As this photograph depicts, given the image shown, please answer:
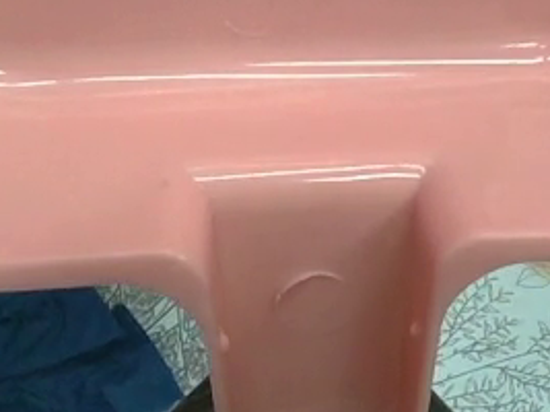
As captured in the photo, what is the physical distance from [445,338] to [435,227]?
29.1 centimetres

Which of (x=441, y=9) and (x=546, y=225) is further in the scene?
(x=441, y=9)

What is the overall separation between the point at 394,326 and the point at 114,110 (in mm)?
42

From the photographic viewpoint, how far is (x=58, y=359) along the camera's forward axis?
33.0 centimetres

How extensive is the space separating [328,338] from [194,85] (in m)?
0.036

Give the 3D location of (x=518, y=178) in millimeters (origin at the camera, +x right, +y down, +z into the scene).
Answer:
(26, -3, 86)

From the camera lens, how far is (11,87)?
10.2 cm

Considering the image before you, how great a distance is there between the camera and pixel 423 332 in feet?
0.287

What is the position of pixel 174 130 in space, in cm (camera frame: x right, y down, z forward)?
(-1.2, -0.8, 9.6)

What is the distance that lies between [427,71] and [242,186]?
32 mm

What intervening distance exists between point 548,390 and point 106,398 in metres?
0.201

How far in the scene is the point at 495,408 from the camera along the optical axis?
1.192 feet

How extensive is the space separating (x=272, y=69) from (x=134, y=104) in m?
0.018

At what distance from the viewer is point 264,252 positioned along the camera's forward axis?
0.296 feet

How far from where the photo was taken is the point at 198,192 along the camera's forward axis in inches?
3.45

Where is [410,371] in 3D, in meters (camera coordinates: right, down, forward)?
(0.016, 0.020, 0.094)

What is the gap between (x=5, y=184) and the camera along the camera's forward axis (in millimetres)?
87

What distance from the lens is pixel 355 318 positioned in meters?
0.094

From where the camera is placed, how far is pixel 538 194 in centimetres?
8.4
